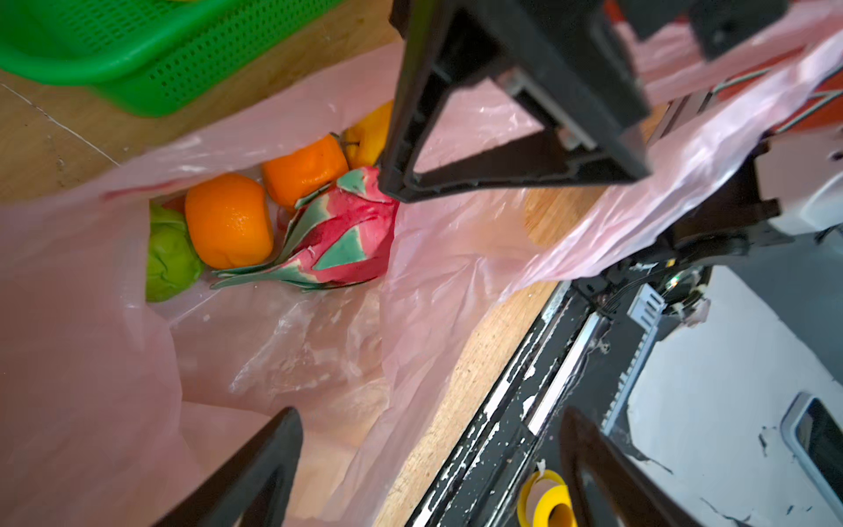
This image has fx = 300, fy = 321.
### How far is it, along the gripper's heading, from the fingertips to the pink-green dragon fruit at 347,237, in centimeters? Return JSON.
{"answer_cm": 14.2}

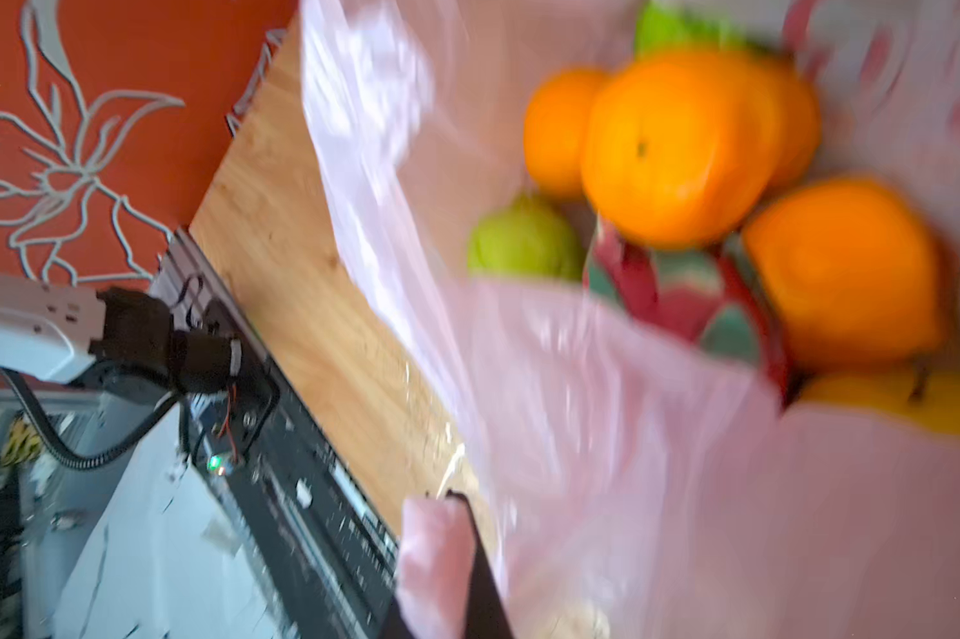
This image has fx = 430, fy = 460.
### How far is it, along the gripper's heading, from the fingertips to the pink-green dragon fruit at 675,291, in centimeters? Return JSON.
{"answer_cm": 9.3}

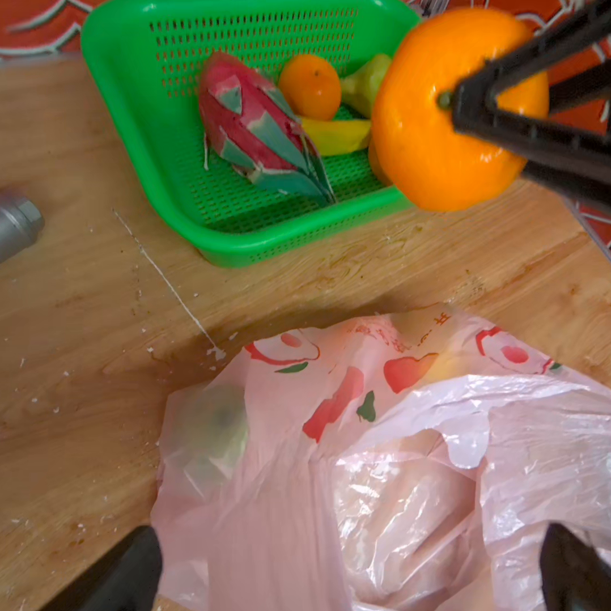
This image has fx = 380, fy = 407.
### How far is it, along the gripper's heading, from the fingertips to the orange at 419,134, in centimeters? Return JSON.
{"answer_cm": 12.0}

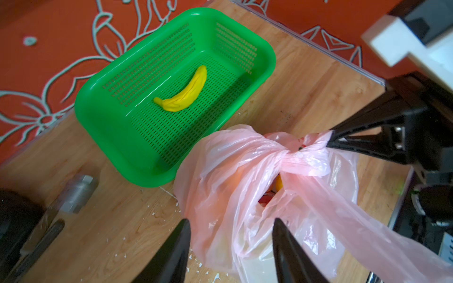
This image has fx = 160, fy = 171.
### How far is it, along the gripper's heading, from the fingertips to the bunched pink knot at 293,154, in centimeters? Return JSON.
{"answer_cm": 8.2}

